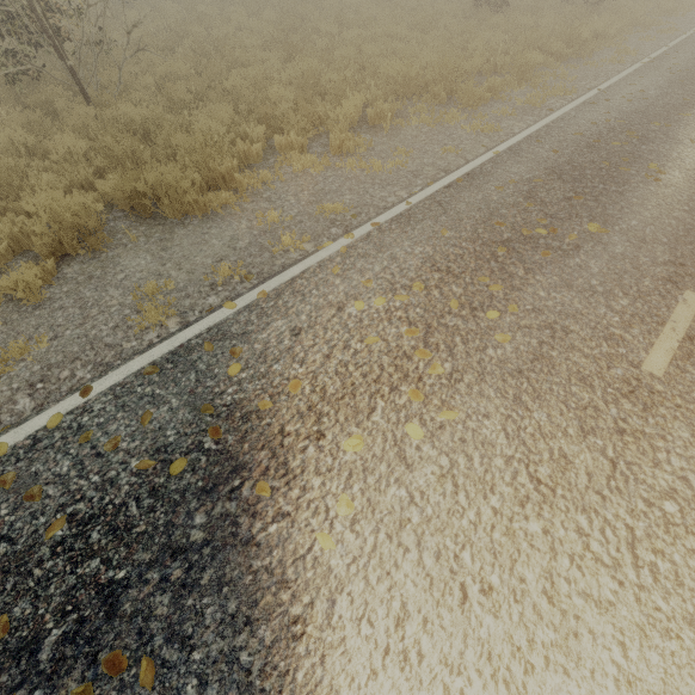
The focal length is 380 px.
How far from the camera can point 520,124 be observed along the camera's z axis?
7.89 meters

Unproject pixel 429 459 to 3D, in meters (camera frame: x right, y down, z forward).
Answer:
(0.64, 0.87, 2.95)

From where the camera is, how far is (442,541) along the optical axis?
257 centimetres

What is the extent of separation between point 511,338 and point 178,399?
3.19 metres

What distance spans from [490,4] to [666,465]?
17.8 meters

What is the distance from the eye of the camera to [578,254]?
459 centimetres

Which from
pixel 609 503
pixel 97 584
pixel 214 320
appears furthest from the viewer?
pixel 214 320

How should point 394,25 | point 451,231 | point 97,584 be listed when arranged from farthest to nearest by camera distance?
point 394,25
point 451,231
point 97,584

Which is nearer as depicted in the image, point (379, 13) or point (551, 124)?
point (551, 124)

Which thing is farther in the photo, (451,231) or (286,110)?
(286,110)

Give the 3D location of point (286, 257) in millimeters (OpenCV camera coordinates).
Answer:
(-795, -1176, 5017)

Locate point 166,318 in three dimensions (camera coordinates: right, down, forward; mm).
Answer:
(-2019, -327, 4356)

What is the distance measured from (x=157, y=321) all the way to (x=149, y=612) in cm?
279

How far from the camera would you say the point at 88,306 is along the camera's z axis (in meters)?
4.54

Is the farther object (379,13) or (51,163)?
(379,13)

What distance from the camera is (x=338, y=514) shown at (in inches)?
106

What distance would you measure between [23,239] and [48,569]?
4441mm

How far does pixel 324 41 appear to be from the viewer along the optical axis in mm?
11536

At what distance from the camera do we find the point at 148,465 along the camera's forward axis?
3.01m

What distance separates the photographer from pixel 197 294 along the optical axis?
463cm

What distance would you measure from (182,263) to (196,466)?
3.02m

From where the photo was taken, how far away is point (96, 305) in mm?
4547

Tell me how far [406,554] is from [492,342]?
213 centimetres
